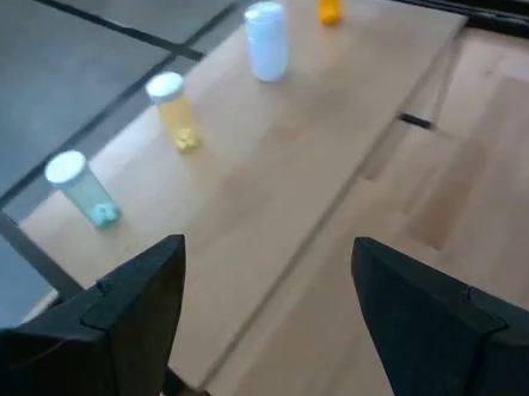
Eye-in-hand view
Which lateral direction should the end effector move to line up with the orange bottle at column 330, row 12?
right
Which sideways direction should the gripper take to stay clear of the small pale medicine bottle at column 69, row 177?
right
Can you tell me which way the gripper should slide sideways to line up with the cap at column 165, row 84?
left
